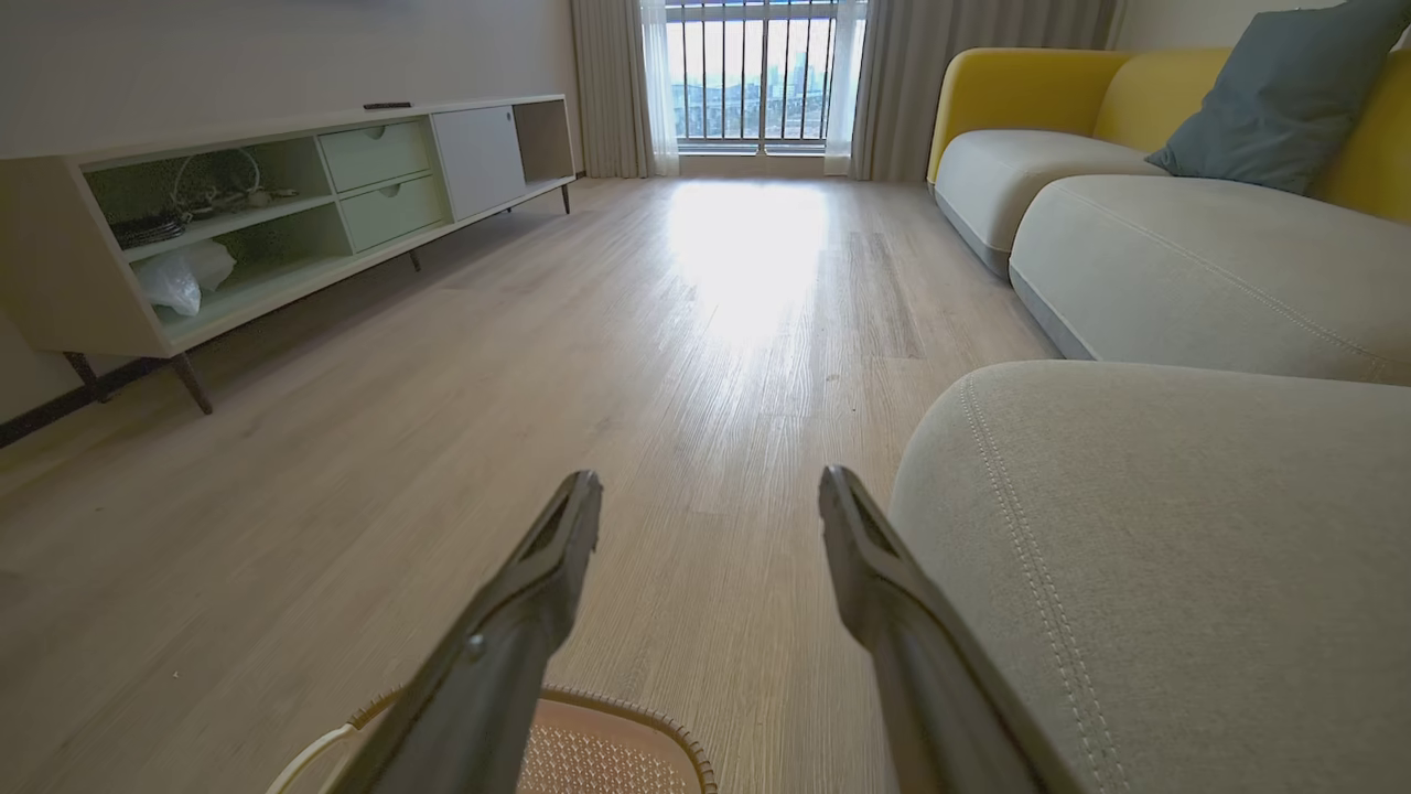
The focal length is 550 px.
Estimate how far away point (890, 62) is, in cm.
307.1
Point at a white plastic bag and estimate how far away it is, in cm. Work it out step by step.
Position in the image: (183, 271)
Opposite edges: (178, 248), (199, 309)
Size in the image = sqrt((199 - 178)^2 + (309 - 248)^2) = 65 px
Real size: about 12.7 cm
Distance = focal length * real size / size in the image = 550 * 12.7 / 65 = 107.5 cm
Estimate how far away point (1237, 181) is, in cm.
122.8
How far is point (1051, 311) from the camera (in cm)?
122.5
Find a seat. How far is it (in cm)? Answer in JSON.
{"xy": [1001, 163], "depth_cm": 166.5}
